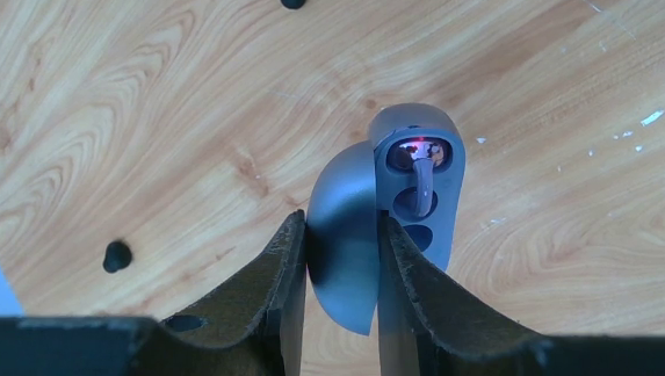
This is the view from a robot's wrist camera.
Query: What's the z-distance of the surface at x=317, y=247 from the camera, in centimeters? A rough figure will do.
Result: 13 cm or so.
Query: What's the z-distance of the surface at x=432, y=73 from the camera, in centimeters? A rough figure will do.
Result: I'd say 24 cm.
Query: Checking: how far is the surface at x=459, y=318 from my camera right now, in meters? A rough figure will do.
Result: The depth is 0.08 m.
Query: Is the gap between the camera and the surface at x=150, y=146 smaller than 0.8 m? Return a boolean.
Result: True
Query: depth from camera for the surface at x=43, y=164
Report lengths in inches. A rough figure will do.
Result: Around 16 in.
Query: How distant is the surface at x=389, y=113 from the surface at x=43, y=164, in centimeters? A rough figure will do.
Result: My estimate is 36 cm.
